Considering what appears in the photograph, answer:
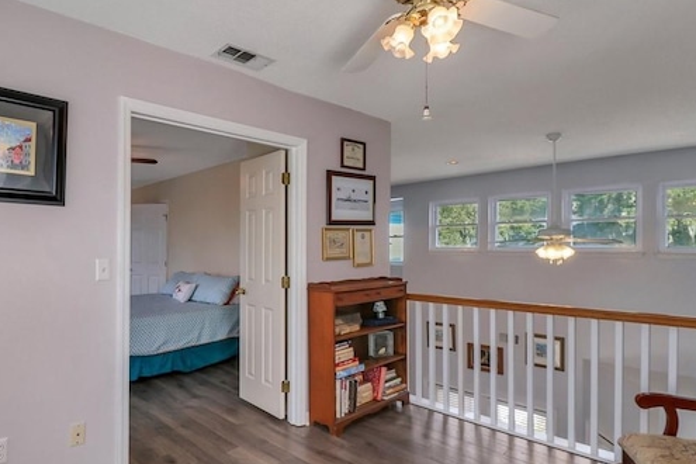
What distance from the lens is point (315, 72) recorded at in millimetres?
2584

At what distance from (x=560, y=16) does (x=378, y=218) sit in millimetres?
1847

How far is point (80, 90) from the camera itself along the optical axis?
189cm

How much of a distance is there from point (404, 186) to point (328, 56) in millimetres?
5503

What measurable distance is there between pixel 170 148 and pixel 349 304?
2.86 m

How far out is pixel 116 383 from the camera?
1.95 meters

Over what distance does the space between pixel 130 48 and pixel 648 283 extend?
19.2 feet

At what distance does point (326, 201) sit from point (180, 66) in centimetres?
134

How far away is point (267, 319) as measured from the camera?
305 centimetres

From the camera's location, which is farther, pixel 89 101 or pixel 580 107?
pixel 580 107

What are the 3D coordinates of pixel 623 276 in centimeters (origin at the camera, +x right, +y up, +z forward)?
(338, -56, 528)

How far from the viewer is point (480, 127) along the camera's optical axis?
397 cm

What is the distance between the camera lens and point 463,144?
4.62 m

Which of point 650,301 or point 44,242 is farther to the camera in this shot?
point 650,301

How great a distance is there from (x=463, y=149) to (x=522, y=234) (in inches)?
85.6

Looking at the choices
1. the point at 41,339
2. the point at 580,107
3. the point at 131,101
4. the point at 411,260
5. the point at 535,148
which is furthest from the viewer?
the point at 411,260

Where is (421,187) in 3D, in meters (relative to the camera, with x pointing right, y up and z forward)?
(1.30, 0.79, 7.51)

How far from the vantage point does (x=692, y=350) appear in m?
4.70

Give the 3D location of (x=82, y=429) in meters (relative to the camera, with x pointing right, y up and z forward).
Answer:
(-1.31, -0.98, 1.82)

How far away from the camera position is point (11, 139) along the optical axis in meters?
1.66

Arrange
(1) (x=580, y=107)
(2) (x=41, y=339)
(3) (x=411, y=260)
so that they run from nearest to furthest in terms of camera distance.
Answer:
(2) (x=41, y=339), (1) (x=580, y=107), (3) (x=411, y=260)

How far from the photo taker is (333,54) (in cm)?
235

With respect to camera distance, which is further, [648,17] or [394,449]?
[394,449]
